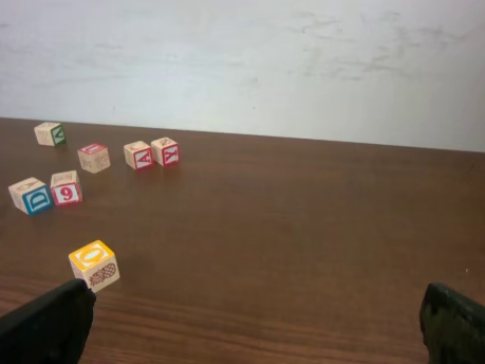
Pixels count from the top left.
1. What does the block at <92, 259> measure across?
Around 3.7 cm across.
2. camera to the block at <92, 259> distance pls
The camera is 30.3 cm from the block at <92, 259>.
